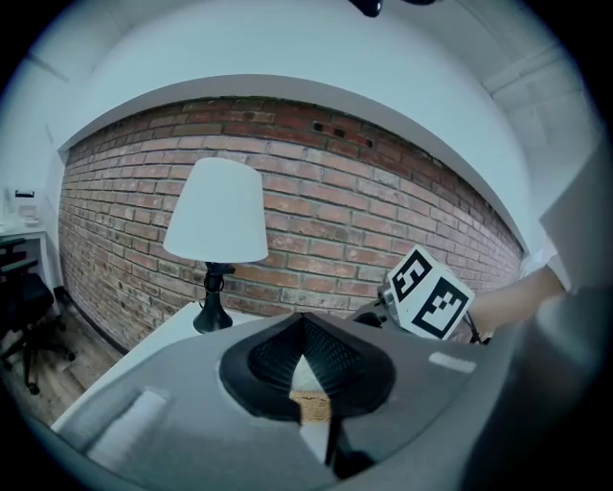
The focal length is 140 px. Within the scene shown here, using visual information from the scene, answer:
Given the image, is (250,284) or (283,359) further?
(250,284)

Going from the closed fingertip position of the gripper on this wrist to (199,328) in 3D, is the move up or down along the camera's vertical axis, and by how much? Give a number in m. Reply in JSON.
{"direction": "down", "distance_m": 0.141}

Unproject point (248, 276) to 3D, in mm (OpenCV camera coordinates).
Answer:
(-182, 106, 444)

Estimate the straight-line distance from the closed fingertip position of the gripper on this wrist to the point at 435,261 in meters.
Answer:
0.124

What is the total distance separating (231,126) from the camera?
15.15 inches

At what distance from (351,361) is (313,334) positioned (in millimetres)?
36

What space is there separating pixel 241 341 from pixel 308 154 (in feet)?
1.630

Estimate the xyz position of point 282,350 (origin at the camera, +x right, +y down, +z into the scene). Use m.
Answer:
(-0.014, 0.064, 0.075)

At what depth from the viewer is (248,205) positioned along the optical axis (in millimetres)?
234

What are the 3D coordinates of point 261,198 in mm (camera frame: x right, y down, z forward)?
(-86, -89, 272)

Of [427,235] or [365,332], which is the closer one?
[365,332]

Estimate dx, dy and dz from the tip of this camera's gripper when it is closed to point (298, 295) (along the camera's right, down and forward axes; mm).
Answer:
(-29, 120, 357)

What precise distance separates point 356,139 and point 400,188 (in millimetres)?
242

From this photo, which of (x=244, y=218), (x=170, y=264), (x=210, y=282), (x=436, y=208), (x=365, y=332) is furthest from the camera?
(x=436, y=208)

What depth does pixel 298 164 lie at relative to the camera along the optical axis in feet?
1.392

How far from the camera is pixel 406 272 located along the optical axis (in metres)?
0.147

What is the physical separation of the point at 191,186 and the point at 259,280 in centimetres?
33.4

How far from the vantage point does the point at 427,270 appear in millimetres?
116

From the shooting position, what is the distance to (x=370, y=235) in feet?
1.546

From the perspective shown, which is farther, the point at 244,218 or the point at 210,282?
the point at 210,282

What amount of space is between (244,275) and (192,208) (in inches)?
11.74

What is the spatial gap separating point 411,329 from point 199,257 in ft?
0.891

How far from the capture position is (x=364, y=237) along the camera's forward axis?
1.541 ft

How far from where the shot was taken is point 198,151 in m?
0.383

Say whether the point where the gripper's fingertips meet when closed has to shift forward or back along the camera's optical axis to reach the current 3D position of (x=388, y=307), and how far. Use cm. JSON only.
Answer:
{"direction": "forward", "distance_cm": 5.1}

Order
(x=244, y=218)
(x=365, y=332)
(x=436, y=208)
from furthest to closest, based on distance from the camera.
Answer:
(x=436, y=208)
(x=244, y=218)
(x=365, y=332)

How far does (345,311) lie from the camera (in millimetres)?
491
